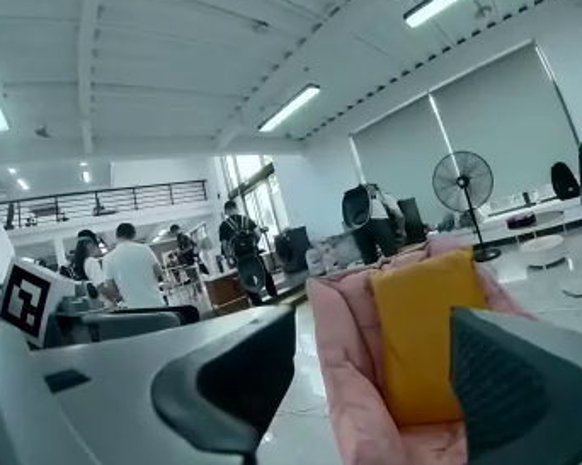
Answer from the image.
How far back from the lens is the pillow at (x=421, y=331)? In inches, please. I'd estimate 27.5 inches.
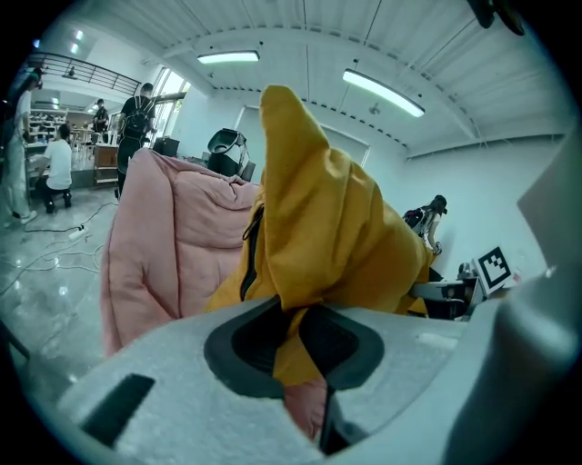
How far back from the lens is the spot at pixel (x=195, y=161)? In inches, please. I'd estimate 111.6 inches.
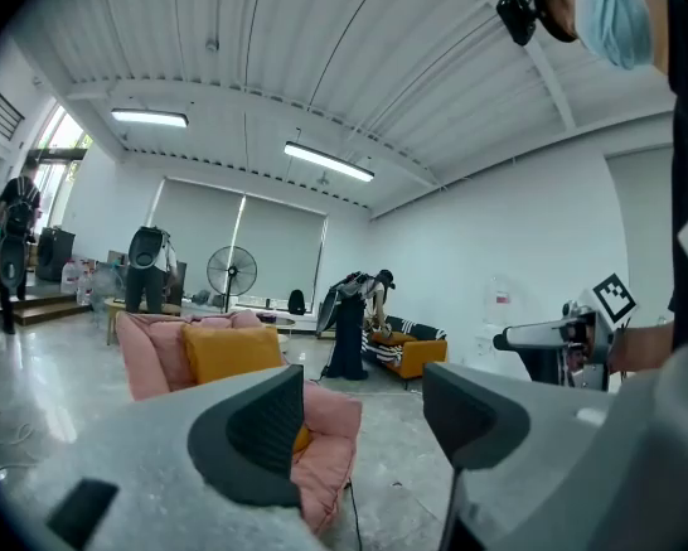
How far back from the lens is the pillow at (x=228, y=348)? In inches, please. I'd estimate 24.6 inches.
